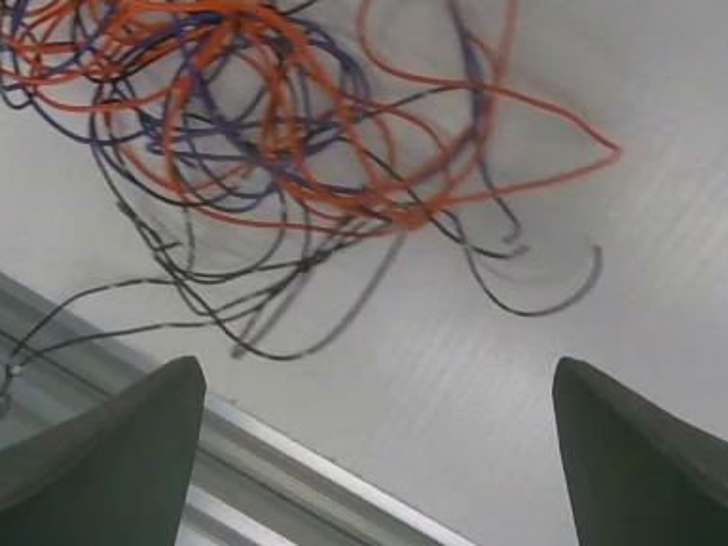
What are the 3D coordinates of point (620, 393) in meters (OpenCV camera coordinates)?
(0.043, 0.020, 0.122)

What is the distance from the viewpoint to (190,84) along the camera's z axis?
10.69 inches

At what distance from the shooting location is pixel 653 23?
240 millimetres

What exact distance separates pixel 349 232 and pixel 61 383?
14.2 cm

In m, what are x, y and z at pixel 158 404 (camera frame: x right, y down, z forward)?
(-0.034, 0.022, 0.122)

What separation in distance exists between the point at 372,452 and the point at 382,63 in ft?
0.48

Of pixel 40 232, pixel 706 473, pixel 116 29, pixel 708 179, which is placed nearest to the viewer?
pixel 706 473

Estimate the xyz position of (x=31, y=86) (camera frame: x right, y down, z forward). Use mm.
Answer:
(-126, -71, 284)

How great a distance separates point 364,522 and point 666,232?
0.534ft

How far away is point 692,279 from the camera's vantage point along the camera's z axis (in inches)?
9.96

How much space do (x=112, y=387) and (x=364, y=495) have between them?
11.4 centimetres

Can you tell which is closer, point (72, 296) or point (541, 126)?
point (541, 126)

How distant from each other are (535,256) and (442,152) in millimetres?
49

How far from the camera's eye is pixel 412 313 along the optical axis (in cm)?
27.5

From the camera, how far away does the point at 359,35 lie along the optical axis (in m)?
0.26

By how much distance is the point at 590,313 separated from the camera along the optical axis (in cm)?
26.2

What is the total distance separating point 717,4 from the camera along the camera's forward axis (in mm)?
235

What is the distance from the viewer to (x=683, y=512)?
8.6 centimetres

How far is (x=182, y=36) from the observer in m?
0.27

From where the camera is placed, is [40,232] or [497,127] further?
[40,232]

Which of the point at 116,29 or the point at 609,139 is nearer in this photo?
the point at 609,139

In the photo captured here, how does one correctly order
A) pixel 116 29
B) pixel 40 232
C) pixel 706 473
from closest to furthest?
pixel 706 473 < pixel 116 29 < pixel 40 232

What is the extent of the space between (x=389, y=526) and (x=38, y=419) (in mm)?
156
